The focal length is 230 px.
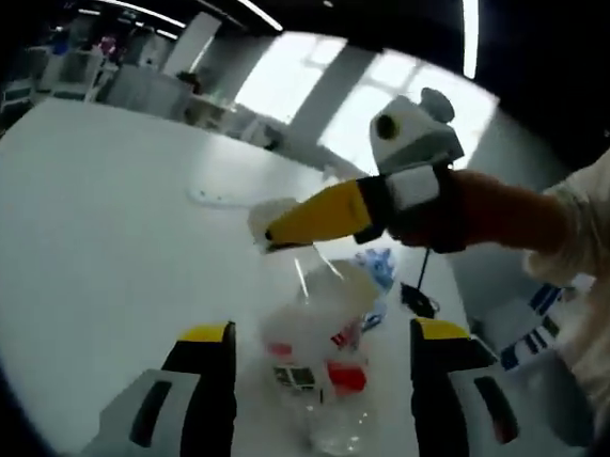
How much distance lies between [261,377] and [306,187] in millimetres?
753

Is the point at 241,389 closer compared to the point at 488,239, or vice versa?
the point at 241,389

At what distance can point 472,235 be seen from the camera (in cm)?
16.6

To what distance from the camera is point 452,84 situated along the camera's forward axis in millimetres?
1888

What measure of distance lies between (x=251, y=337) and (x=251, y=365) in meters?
0.03

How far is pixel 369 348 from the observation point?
9.99 inches

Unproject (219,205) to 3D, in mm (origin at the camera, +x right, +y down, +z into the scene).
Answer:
(-147, -39, 369)

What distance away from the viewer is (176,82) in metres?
0.84

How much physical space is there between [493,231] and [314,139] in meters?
3.05

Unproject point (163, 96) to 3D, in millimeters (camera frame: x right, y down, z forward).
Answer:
(-716, -652, 828)

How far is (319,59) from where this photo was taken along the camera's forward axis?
2845mm

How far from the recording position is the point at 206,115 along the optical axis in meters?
2.73

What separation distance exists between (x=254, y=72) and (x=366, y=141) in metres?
2.83

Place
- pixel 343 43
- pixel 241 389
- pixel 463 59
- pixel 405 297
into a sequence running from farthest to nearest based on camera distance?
1. pixel 343 43
2. pixel 463 59
3. pixel 405 297
4. pixel 241 389

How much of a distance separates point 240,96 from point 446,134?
180.57 inches

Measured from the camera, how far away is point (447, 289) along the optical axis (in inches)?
28.86

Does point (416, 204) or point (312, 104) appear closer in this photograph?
point (416, 204)

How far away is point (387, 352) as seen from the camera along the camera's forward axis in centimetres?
26.1

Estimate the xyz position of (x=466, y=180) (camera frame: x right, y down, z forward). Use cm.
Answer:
(13.3, -4.0, 15.1)

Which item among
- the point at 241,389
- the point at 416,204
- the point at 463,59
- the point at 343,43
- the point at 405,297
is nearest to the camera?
the point at 416,204

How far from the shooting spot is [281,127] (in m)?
3.24

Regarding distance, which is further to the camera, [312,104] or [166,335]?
[312,104]

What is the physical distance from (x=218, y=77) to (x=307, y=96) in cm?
283.3
